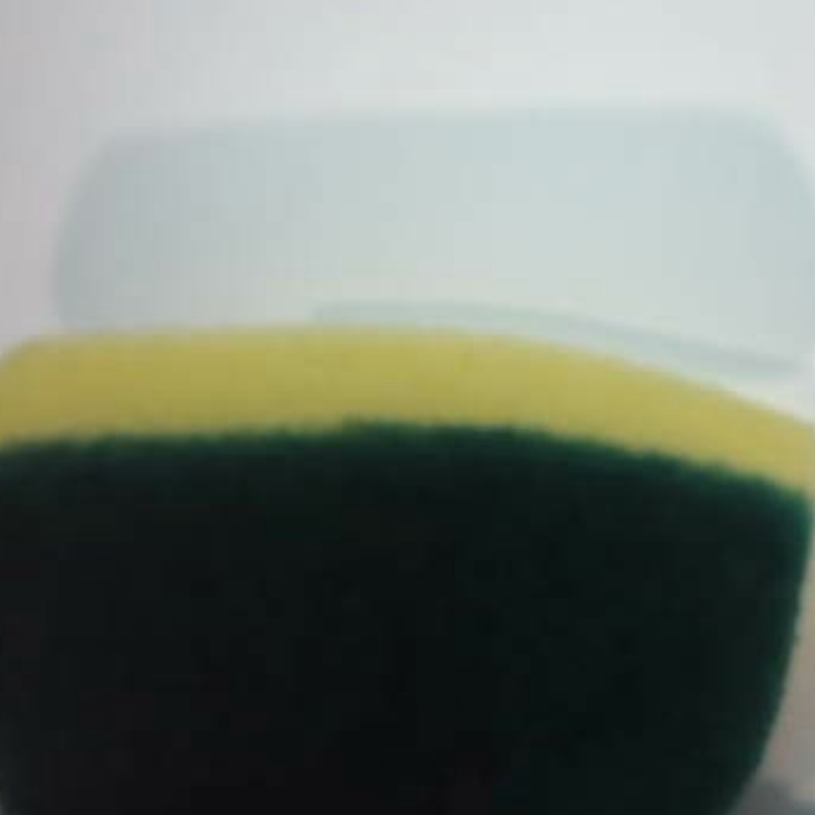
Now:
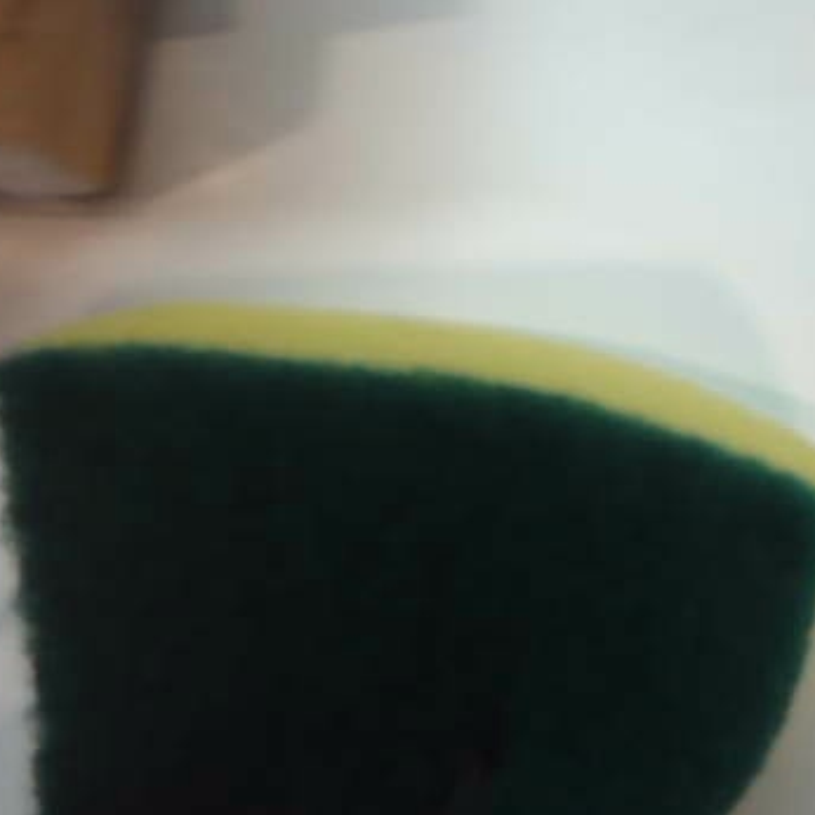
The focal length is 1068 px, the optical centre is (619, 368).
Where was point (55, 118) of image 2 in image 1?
out of view
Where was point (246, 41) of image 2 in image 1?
out of view
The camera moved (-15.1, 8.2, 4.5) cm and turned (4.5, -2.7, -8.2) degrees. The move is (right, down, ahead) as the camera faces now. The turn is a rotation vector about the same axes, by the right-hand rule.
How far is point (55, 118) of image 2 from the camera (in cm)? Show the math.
Same point in image 1: out of view, so can't triangulate
Depth ~ 12.3 cm
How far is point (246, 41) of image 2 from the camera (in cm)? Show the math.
Same point in image 1: out of view, so can't triangulate
Depth ~ 12.0 cm
